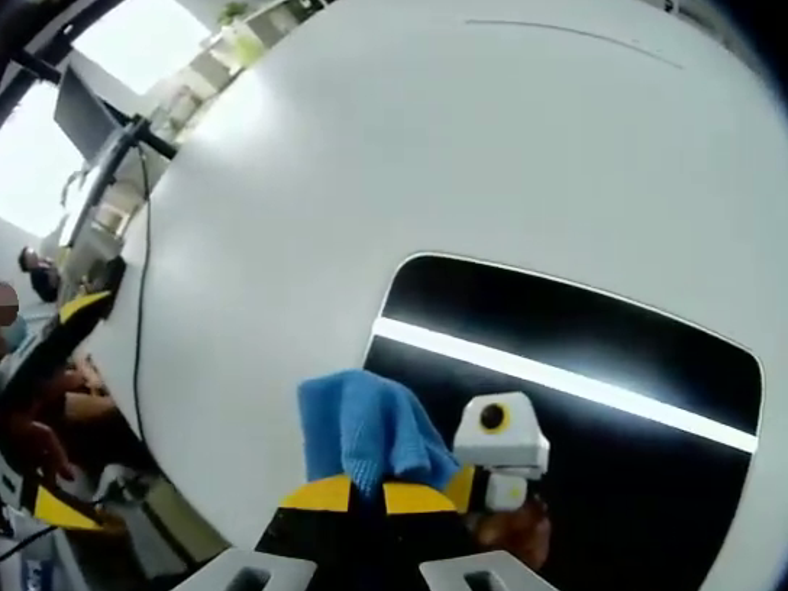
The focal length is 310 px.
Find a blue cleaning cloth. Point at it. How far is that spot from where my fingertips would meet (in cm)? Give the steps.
Where the fingertips would meet: at (378, 465), depth ≈ 12.8 cm
Blue cleaning cloth: at (370, 430), depth ≈ 10.7 cm
Ahead = object depth − fingertip depth = 10.7 − 12.8 = -2.1 cm
Right of the fingertips ≈ -0.5 cm
Down from the fingertips ≈ -2.3 cm
Straight-line distance = √(ahead² + right² + down²) = √((-2.1)² + (-0.5)² + (-2.3)²) = 3.2 cm
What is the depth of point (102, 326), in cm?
35.4
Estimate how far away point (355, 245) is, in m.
0.174
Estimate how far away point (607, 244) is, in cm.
10.9
